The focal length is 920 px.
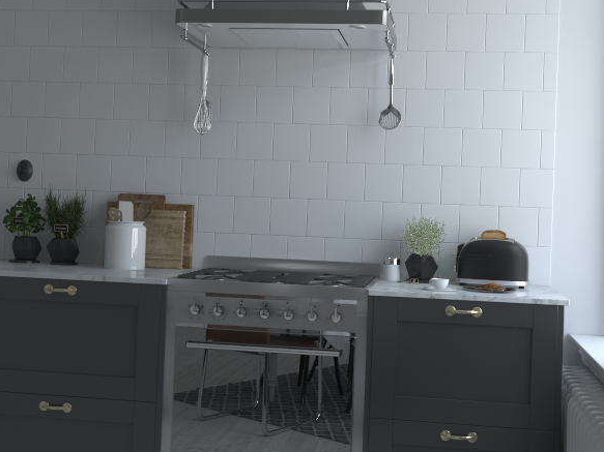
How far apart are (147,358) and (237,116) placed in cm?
119

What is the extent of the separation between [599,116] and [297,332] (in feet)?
5.24

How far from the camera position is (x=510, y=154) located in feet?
12.9

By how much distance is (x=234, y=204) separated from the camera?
13.6 feet

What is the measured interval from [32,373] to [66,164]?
1062mm

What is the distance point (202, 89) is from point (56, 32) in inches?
31.6

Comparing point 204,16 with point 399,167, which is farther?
point 399,167

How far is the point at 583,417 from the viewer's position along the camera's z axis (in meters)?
3.05

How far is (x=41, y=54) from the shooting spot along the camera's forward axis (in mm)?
4268

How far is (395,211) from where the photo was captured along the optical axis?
13.2ft

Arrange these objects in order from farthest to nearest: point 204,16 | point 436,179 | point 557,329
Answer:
point 436,179 → point 204,16 → point 557,329

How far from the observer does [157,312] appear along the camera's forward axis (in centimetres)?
356

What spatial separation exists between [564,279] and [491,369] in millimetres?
751

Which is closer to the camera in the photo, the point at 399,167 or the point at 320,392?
the point at 320,392

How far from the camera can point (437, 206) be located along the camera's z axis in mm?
3995

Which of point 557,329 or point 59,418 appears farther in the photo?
point 59,418

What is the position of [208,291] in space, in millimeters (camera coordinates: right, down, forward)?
(-357, 249, 3534)

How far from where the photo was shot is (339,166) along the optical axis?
4.06 m

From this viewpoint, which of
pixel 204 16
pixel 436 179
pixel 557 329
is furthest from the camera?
pixel 436 179

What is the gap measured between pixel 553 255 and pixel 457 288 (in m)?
0.55

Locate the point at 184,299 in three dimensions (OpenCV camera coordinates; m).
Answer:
(-0.45, 0.28, 3.55)

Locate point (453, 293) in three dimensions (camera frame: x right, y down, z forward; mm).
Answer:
(562, 249, 3416)

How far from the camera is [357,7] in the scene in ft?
11.7
